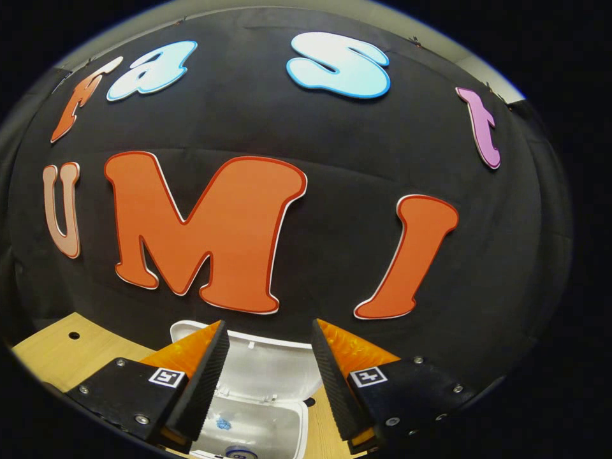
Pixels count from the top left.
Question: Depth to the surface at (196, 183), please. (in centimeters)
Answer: 25.2 cm

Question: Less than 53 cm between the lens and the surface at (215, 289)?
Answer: yep

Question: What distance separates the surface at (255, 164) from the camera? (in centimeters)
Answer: 25.5 cm

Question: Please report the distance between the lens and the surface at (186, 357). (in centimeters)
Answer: 7.4 cm

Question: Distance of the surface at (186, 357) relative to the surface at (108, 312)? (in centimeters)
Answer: 57.7 cm

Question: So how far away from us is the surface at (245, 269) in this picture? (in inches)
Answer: 12.0 in

